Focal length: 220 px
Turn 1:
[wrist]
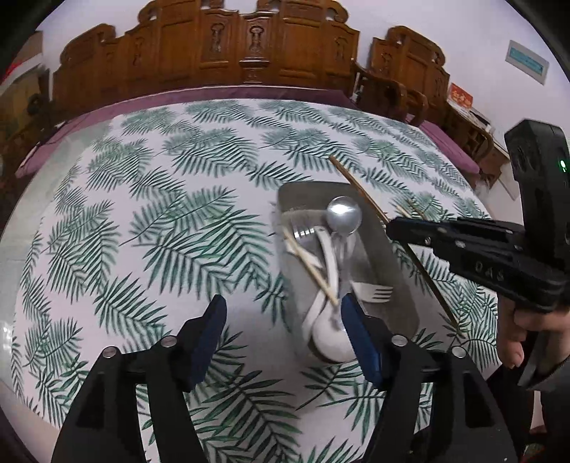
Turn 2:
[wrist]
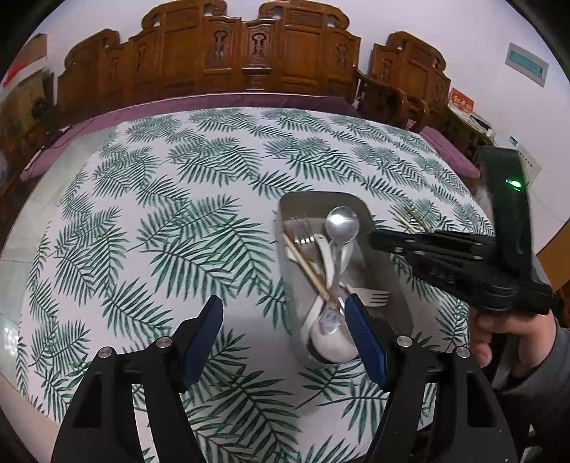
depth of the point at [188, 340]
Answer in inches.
3.2 in, roughly.

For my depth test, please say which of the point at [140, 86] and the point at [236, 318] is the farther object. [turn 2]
That would be the point at [140, 86].

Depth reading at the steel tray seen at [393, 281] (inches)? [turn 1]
Approximately 8.8 in.

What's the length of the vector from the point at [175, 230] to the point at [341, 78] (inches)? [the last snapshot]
roughly 51.5 in

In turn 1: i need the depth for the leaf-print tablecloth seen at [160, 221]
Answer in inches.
I'd estimate 10.6 in.

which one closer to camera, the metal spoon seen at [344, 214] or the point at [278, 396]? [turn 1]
The nearer one is the point at [278, 396].

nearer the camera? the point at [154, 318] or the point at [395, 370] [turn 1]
It's the point at [395, 370].

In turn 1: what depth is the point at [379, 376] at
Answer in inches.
That's 2.6 in.

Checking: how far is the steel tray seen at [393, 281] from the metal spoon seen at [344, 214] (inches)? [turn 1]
I'd say 4.0 in.

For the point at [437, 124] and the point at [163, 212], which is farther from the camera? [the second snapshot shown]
The point at [437, 124] is the more distant one.

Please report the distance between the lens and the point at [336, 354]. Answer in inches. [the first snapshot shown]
7.1 in.

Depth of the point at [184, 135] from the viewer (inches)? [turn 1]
It's roughly 15.9 in from the lens.

